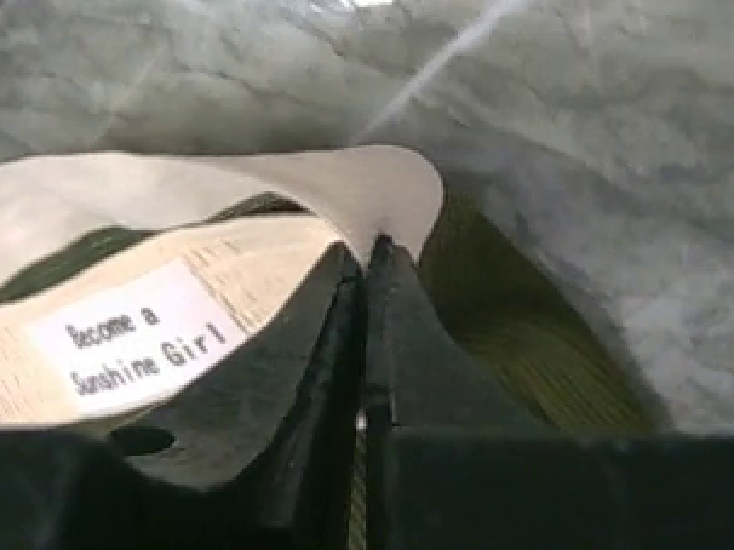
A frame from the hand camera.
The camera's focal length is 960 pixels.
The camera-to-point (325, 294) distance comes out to twelve centimetres.
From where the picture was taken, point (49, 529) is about three centimetres away.
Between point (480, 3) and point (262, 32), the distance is five centimetres.
